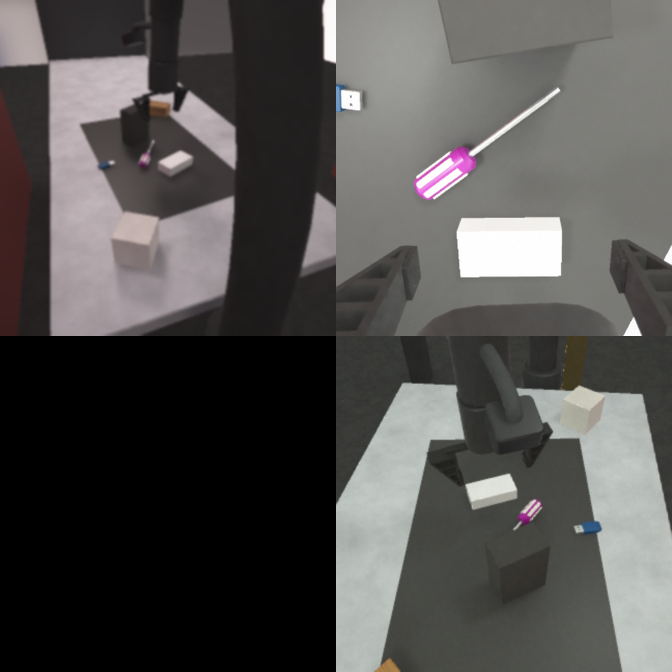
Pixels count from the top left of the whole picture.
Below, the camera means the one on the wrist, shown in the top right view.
How far must you still advance to be level with the screwdriver at column 465, row 158, in inches?
3.6 inches more.
How far must you still advance to be level with the box at column 509, row 247, in inches?
3.4 inches more.
left/right distance from the fingertips to the screwdriver at column 465, row 158
(Unit: inches)
Around 1.3 inches to the left.
